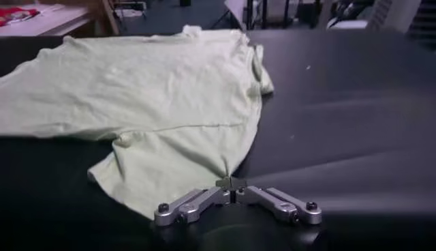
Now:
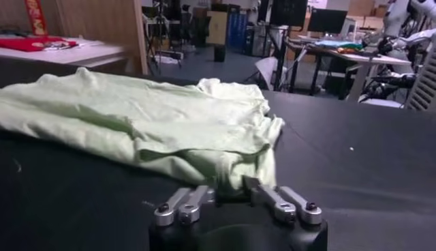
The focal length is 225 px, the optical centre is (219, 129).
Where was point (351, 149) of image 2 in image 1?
[308, 68]
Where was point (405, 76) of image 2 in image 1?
out of view
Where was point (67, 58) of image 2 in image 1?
[36, 29]
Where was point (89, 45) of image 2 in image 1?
[51, 10]
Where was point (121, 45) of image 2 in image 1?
[84, 5]
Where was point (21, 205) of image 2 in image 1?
[85, 143]
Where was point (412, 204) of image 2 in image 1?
[344, 96]
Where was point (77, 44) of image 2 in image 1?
[38, 12]
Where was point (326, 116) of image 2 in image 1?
[290, 46]
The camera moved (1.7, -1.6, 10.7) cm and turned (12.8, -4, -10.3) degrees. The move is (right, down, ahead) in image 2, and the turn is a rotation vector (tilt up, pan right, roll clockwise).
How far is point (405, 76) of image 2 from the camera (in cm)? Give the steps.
In image 1: out of view, so can't triangulate
Estimated depth ~ 122.8 cm
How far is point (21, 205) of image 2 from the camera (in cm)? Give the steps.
In image 1: (85, 143)
Lens distortion: small
Corrected for the turn = (85, 143) rotated by (-12.8, 4, 10.3) degrees = (97, 170)
Disparity in x = 97 - 21 = 76 px
Pixels from centre = 97 - 219 = -122 px
Depth = (focal length * move right - pixels from centre * move ahead) / disparity = (225 * 1.7 - (-122) * 10.7) / 76 = (382.5 - (-1305.4)) / 76 = 1687.9 / 76 = 22.2 cm
